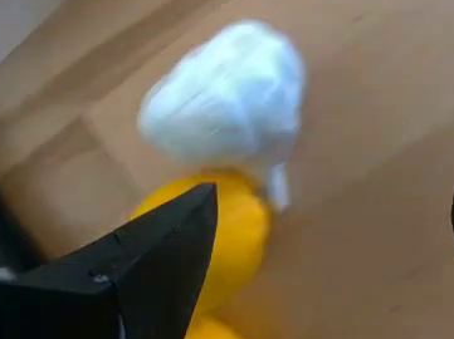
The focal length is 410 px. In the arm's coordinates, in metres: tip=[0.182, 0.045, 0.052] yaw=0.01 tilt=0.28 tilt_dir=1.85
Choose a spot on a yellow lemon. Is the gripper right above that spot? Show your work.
Yellow lemon: at (244, 215)
Where the gripper would land: (321, 164)
Offset right in the picture ≈ -0.028 m
Offset up in the picture ≈ -0.016 m
Picture right, in the arm's axes = (cos(yaw), sin(yaw)) = (cos(0.01), sin(0.01)) = (1.000, 0.010)
Picture up, in the arm's axes = (-sin(yaw), cos(yaw)) = (-0.010, 1.000)
Move = offset right * picture right + offset up * picture up = -0.028 * (1.000, 0.010) + (-0.016) * (-0.010, 1.000) = (-0.028, -0.016) m
Goal = tip + move = (0.182, 0.045) + (-0.028, -0.016) = (0.154, 0.029) m
Distance to move = sqrt((-0.028)^2 + (-0.016)^2) = 0.032 m
Lined up (within 0.02 m)? 0.032 >= 0.02, so no
